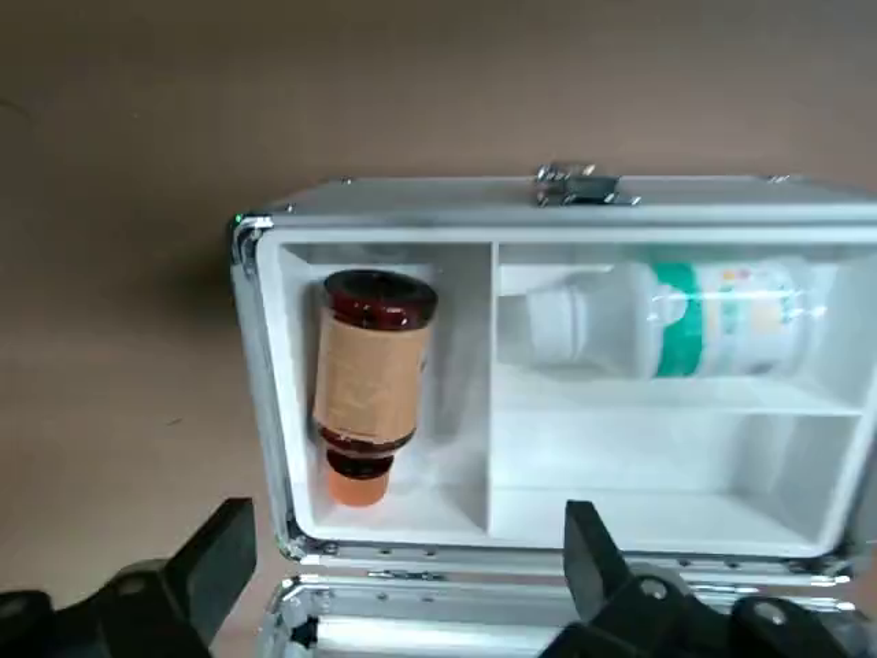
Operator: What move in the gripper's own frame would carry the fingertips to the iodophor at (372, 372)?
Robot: 1.8 centimeters to the left, 3.2 centimeters up, 4.6 centimeters forward
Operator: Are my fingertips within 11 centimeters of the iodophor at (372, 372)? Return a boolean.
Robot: True
